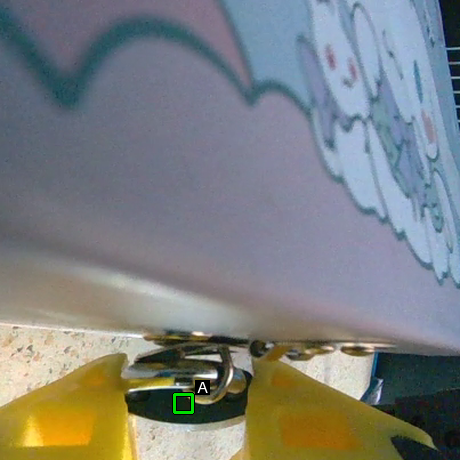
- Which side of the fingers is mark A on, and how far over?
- Left: 0.1 centimetres
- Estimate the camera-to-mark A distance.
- ~8.7 centimetres
